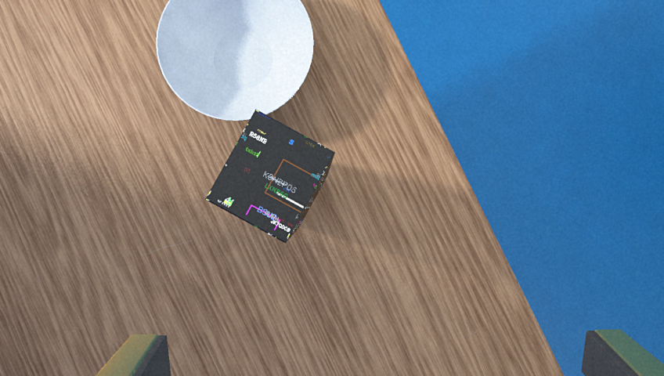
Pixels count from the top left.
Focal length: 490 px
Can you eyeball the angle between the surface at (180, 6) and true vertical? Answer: ~26°.
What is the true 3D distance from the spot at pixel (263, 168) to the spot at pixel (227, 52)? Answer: ~27 cm.
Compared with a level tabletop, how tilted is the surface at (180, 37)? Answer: ~49°.
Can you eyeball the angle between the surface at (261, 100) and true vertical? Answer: ~48°.
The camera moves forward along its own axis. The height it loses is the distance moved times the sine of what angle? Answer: ~87°.
